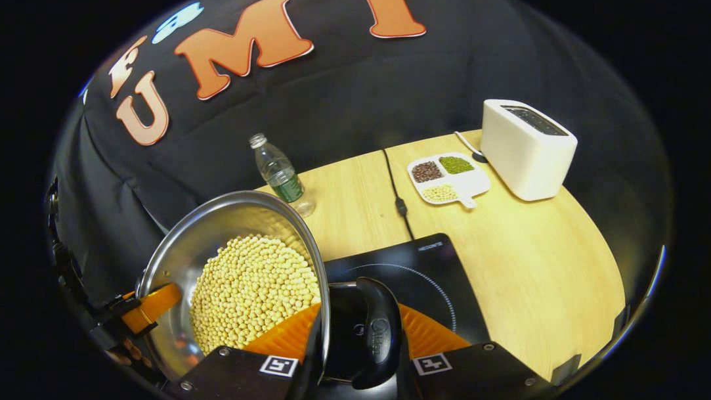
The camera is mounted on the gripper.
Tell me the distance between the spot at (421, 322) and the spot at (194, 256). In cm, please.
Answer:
My estimate is 25.0 centimetres.
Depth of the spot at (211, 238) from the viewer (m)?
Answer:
0.195 metres.
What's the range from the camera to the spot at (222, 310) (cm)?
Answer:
I'd say 15.0 centimetres.
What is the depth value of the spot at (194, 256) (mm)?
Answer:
Roughly 188 millimetres from the viewpoint.
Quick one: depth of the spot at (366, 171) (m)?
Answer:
Somewhere near 0.366 metres.
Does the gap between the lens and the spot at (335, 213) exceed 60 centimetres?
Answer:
No
